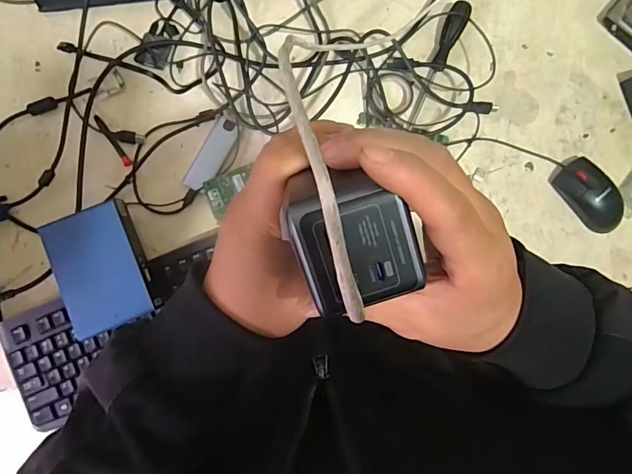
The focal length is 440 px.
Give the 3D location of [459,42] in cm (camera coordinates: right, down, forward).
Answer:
(20.9, -28.4, 59.9)

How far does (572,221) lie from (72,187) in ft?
2.215

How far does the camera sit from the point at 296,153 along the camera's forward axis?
22.2 centimetres

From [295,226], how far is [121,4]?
1.859 feet

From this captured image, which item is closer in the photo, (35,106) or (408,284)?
(408,284)

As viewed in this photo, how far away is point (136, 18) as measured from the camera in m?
0.570

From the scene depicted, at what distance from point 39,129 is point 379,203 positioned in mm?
580

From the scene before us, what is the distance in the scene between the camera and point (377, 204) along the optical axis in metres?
0.171

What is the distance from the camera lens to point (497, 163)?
23.82 inches

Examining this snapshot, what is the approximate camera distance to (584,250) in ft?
2.012

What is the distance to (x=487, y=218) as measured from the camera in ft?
0.622

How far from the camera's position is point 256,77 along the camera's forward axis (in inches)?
22.44

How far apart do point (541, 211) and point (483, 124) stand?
148 millimetres

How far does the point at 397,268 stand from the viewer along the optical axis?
7.15 inches

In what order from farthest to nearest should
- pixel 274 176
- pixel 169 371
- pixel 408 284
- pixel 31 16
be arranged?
pixel 31 16 > pixel 169 371 > pixel 274 176 > pixel 408 284

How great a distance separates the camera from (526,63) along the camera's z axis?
23.42 inches

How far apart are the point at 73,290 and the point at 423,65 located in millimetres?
528

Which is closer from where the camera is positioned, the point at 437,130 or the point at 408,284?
the point at 408,284

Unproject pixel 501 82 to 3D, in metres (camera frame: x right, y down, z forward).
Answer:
(0.269, -0.225, 0.600)

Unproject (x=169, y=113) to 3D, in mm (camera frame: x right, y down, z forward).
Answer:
(-202, -174, 592)

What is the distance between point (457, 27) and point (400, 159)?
510 millimetres

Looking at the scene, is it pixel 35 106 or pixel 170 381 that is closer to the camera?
pixel 170 381

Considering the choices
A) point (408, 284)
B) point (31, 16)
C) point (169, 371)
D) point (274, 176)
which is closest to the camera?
point (408, 284)
